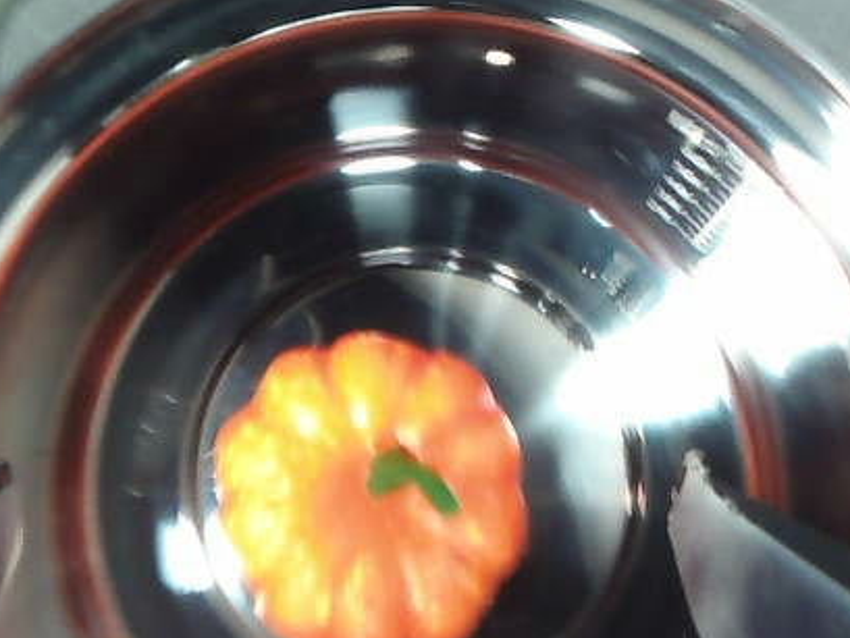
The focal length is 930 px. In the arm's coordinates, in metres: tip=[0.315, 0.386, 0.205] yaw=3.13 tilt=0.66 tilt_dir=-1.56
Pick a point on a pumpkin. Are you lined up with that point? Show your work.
Pumpkin: pixel (370, 497)
Going straight down, the gripper lands at: (353, 530)
Gap right in the image ≈ 0.004 m
Gap up in the image ≈ 0.007 m
Image right, in the arm's axes = (cos(yaw), sin(yaw)) = (cos(3.13), sin(3.13)) = (-1.000, 0.012)
Image up, in the arm's axes = (-sin(yaw), cos(yaw)) = (-0.012, -1.000)
Move = gap right · image right + gap up · image up = 0.004 · (-1.000, 0.012) + 0.007 · (-0.012, -1.000) = (-0.004, -0.007) m
Target = tip + move = (0.315, 0.386) + (-0.004, -0.007) = (0.311, 0.379) m
Distance to move = √((-0.004)² + (-0.007)²) = 0.008 m
Lined up (within 0.02 m)? 0.008 < 0.02, so yes
